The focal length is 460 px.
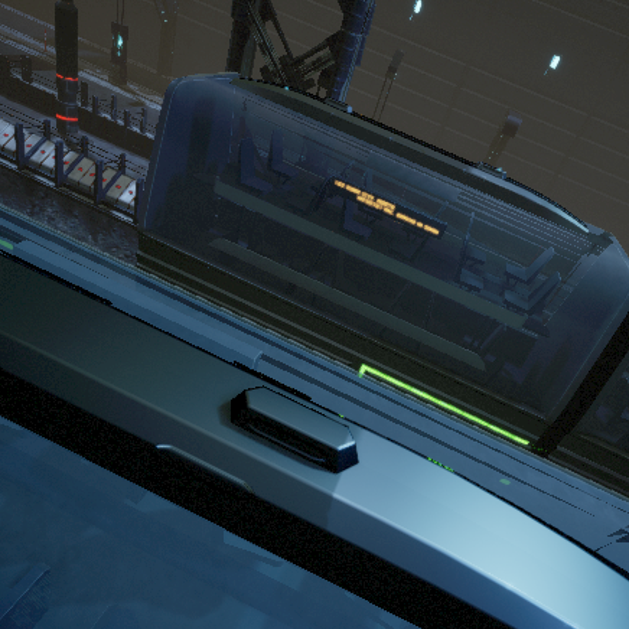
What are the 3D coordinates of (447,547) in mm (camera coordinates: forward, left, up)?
(1622, -484, -827)

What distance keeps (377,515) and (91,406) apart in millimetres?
1111

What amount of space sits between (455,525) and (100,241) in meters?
13.1

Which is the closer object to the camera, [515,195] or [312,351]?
[515,195]

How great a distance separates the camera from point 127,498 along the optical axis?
3230mm

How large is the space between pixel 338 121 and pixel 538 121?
17.2 metres

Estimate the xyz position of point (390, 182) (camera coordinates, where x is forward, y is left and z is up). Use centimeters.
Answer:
(2244, -387, 659)

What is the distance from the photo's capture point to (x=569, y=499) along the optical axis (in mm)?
8143

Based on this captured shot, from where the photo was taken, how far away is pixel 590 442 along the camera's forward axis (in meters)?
7.29

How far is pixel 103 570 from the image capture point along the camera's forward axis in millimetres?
3248

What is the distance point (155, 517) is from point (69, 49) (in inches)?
597

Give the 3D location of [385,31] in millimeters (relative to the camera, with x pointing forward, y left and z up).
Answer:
(21005, -3435, 13301)

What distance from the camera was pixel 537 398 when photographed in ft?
26.7

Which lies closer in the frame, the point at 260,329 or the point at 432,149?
the point at 432,149

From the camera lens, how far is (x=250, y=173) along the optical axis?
8271 mm

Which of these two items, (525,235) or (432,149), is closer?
(432,149)

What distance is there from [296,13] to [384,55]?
15.5 ft

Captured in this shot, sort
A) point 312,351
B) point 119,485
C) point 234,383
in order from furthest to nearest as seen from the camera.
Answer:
point 312,351
point 119,485
point 234,383

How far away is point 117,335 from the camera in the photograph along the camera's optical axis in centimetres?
203

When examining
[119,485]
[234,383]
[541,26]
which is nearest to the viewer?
[234,383]

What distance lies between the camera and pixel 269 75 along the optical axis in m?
11.0

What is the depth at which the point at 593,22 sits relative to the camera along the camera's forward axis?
58.8 ft

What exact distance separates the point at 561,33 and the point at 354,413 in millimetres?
19413
